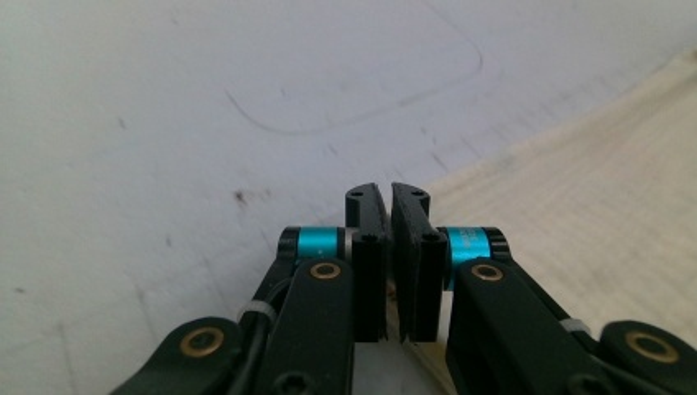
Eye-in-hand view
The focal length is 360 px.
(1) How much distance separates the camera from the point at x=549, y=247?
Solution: It's 13.8 centimeters away.
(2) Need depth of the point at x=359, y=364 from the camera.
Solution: 10.4 centimeters, roughly.
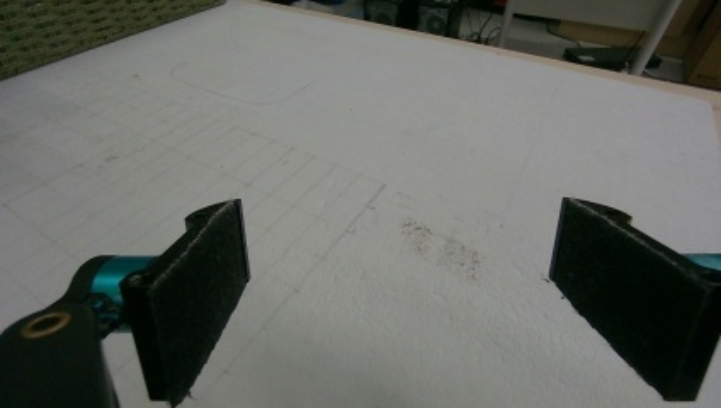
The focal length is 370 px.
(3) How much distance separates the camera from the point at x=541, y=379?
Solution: It's 15.5 centimeters away.
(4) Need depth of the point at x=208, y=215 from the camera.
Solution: 8.8 centimeters, roughly.
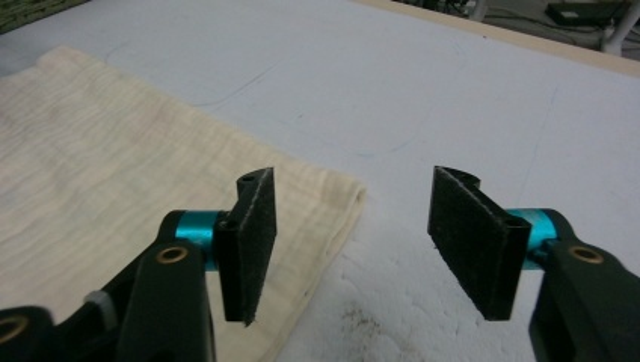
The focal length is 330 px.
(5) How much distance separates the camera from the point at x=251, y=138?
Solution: It's 22.0 centimeters away.
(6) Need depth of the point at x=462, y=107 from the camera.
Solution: 23.8 centimeters, roughly.
